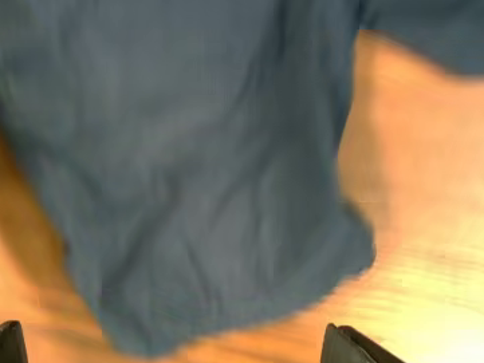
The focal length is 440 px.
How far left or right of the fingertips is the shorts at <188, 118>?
right: 0.2 centimeters
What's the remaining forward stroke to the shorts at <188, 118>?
27.2 centimeters
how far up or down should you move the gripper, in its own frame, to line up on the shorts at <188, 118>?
down: 2.7 centimeters
